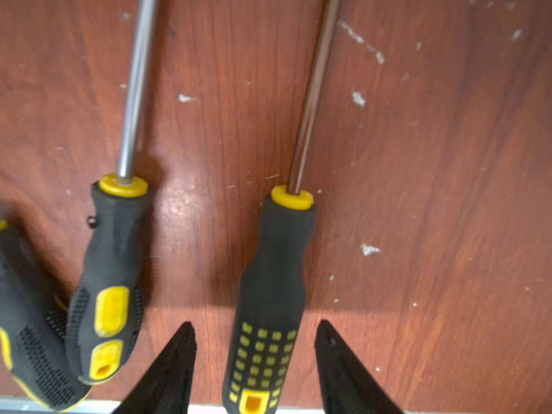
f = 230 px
Do you need to move left to be aligned with the black-and-yellow screwdriver handle at pixel column 28, row 315?
Yes
How far is the black-and-yellow screwdriver handle at pixel column 28, row 315 displaced vertically from the end effector's aim, in the end effector frame? Answer in a sentence.
From the hand camera's perspective, the black-and-yellow screwdriver handle at pixel column 28, row 315 is offset from the gripper centerline by 0.01 m up.
